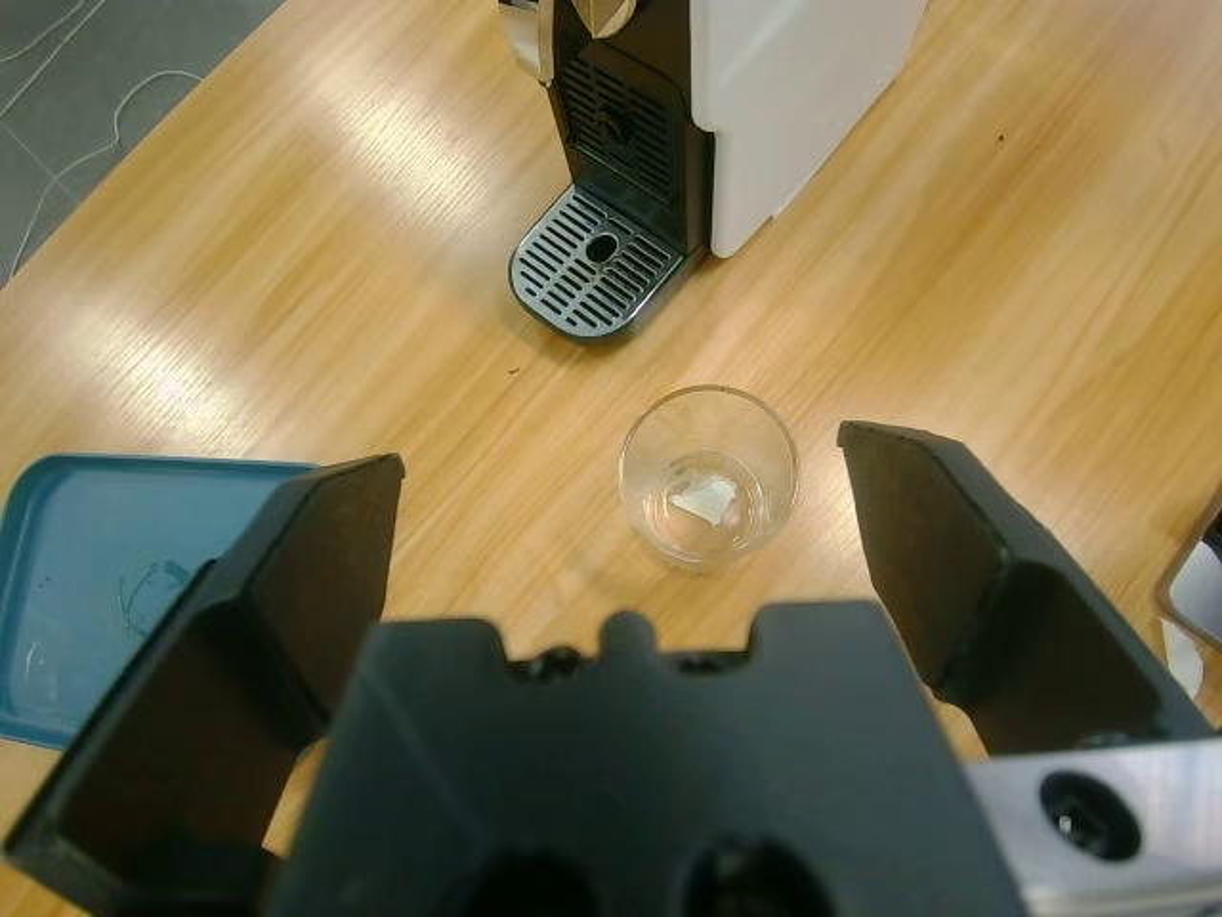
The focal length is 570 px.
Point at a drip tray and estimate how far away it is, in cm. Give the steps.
Pixel: (587, 268)
Edge pixels: (554, 328), (624, 216)
Size in the image = sqrt((624 - 554)^2 + (328 - 216)^2) = 132 px
True size: about 7.5 cm
Depth = focal length * true size / size in the image = 570 * 7.5 / 132 = 32.4 cm
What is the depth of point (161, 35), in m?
1.552
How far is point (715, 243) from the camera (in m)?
0.312
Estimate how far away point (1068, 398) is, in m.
0.293
